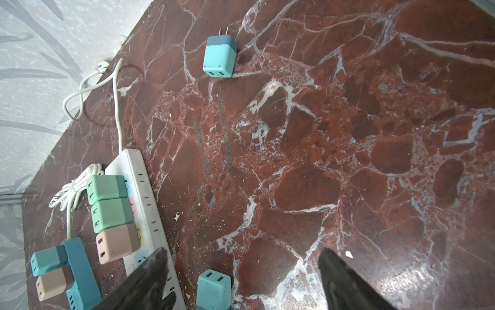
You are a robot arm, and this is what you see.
Robot gripper question: is the teal plug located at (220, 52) within 48 centimeters of the fingertips in a straight line? Answer yes or no.
yes

Judging by the picture, is the gripper right of the long white plastic power strip or left of it?
right

Which way, up or down in the image, would the teal plug have to slide to end up at the long white plastic power strip?
down

